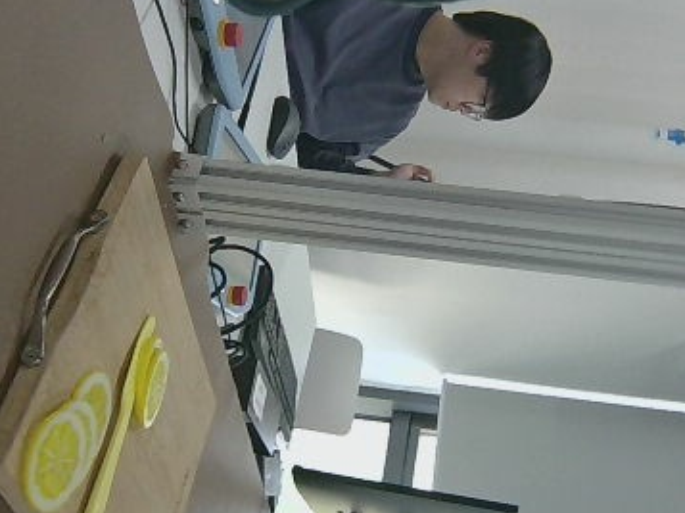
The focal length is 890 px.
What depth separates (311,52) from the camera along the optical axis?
1779mm

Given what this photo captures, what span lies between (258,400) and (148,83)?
0.709 metres

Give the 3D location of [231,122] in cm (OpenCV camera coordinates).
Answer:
(-14.0, -16.9, 113.5)

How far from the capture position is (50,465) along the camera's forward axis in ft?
1.656

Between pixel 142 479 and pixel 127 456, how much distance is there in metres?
0.042

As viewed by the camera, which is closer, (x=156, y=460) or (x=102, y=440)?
(x=102, y=440)

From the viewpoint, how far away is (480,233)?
0.671 m

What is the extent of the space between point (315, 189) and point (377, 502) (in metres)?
0.720

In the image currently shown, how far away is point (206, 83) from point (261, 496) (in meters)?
0.539

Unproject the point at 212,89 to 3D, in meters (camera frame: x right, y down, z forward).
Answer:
(-0.160, -0.205, 1.104)

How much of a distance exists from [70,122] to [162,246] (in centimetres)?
15.2

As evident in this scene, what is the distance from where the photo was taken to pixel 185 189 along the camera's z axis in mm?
702

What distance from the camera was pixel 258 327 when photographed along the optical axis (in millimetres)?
1405

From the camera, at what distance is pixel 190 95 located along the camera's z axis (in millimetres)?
1049

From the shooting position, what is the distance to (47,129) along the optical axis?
20.12 inches

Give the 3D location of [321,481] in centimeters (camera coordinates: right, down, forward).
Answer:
(-2.9, 31.3, 124.0)

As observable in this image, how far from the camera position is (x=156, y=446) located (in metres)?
0.707

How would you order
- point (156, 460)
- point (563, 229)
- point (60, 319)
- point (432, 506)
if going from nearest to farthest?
point (60, 319) < point (563, 229) < point (156, 460) < point (432, 506)

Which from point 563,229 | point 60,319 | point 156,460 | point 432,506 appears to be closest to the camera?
point 60,319

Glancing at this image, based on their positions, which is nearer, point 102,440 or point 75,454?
point 75,454

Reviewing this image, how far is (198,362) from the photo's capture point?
795mm

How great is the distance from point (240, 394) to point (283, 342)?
397mm

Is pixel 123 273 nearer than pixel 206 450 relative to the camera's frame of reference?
Yes
